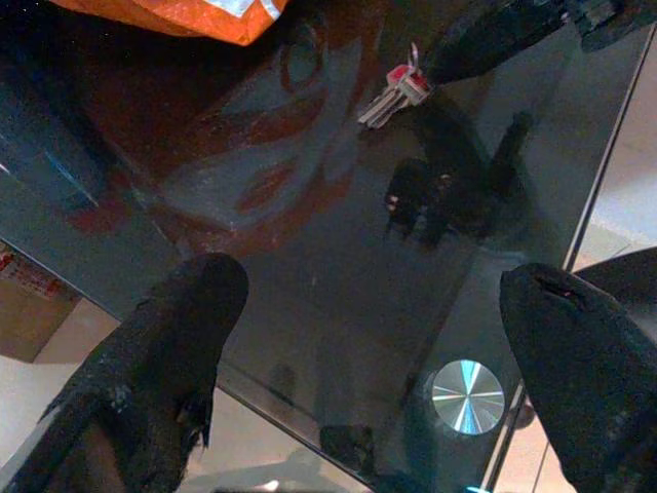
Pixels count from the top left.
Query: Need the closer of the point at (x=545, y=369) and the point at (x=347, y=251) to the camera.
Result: The point at (x=545, y=369) is nearer the lens.
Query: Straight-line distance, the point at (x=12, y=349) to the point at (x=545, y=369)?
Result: Roughly 37.8 inches.
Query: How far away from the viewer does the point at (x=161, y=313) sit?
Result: Around 2.7 inches.
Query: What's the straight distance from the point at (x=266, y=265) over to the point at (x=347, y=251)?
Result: roughly 1.5 inches
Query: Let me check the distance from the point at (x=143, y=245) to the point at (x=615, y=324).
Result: About 7.5 inches, straight-line.
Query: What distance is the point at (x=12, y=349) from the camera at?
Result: It's about 30.5 inches away.
